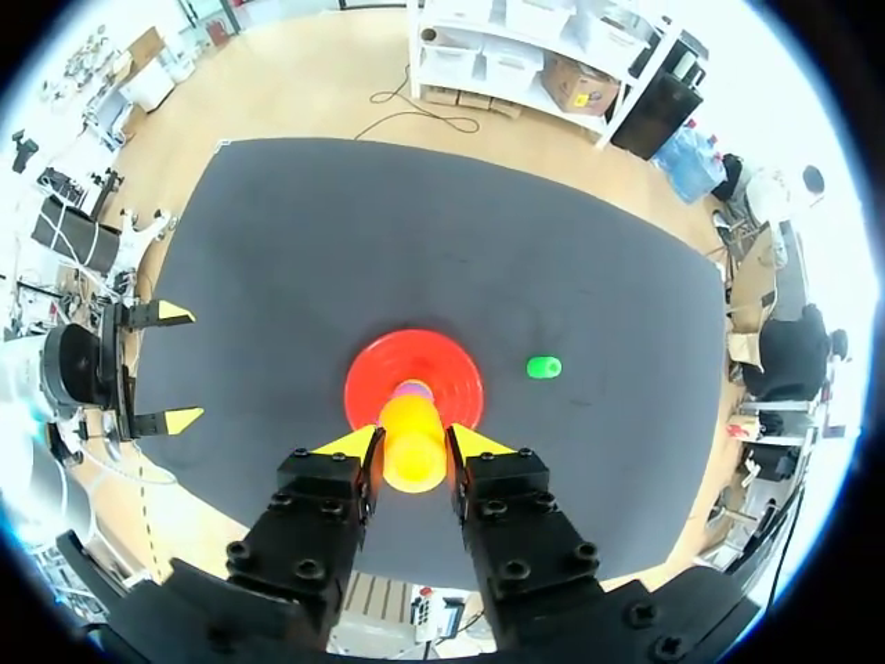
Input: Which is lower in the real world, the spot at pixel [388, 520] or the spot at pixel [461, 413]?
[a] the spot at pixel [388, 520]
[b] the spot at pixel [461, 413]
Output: a
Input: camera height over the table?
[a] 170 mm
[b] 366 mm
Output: b
